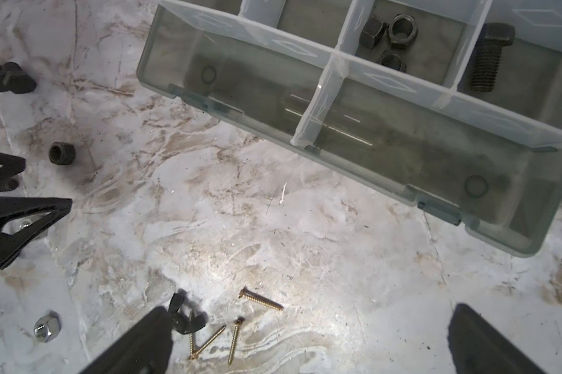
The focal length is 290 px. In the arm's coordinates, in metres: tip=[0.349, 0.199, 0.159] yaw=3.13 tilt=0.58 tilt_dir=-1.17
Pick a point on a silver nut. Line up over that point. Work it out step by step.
Silver nut: at (46, 328)
Where the gripper would land: (353, 235)
Gap right in the image ≈ -0.314 m
Gap up in the image ≈ -0.102 m
Image right, in the arm's axes = (cos(yaw), sin(yaw)) = (cos(3.13), sin(3.13)) = (-1.000, 0.012)
Image up, in the arm's axes = (-sin(yaw), cos(yaw)) = (-0.012, -1.000)
Move = gap right × image right + gap up × image up = -0.314 × (-1.000, 0.012) + (-0.102) × (-0.012, -1.000) = (0.315, 0.098) m
Target = tip + move = (0.349, 0.199) + (0.315, 0.098) = (0.664, 0.297) m
Distance to move = √(0.315² + 0.098²) = 0.330 m
Lined up before moving (within 0.02 m)? 0.330 ≥ 0.02, so no
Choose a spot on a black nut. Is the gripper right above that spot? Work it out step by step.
Black nut: at (403, 29)
Where the gripper would land: (353, 235)
Gap right in the image ≈ 0.041 m
Gap up in the image ≈ 0.150 m
Image right, in the arm's axes = (cos(yaw), sin(yaw)) = (cos(3.13), sin(3.13)) = (-1.000, 0.012)
Image up, in the arm's axes = (-sin(yaw), cos(yaw)) = (-0.012, -1.000)
Move = gap right × image right + gap up × image up = 0.041 × (-1.000, 0.012) + 0.150 × (-0.012, -1.000) = (-0.043, -0.150) m
Target = tip + move = (0.349, 0.199) + (-0.043, -0.150) = (0.306, 0.049) m
Distance to move = √((-0.043)² + (-0.150)²) = 0.156 m
Lined up (within 0.02 m)? 0.156 ≥ 0.02, so no
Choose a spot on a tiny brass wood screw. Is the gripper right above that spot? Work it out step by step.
Tiny brass wood screw: at (245, 293)
Where the gripper would land: (353, 235)
Gap right in the image ≈ -0.095 m
Gap up in the image ≈ -0.052 m
Image right, in the arm's axes = (cos(yaw), sin(yaw)) = (cos(3.13), sin(3.13)) = (-1.000, 0.012)
Image up, in the arm's axes = (-sin(yaw), cos(yaw)) = (-0.012, -1.000)
Move = gap right × image right + gap up × image up = -0.095 × (-1.000, 0.012) + (-0.052) × (-0.012, -1.000) = (0.096, 0.051) m
Target = tip + move = (0.349, 0.199) + (0.096, 0.051) = (0.445, 0.250) m
Distance to move = √(0.096² + 0.051²) = 0.109 m
Lined up (within 0.02 m)? 0.109 ≥ 0.02, so no
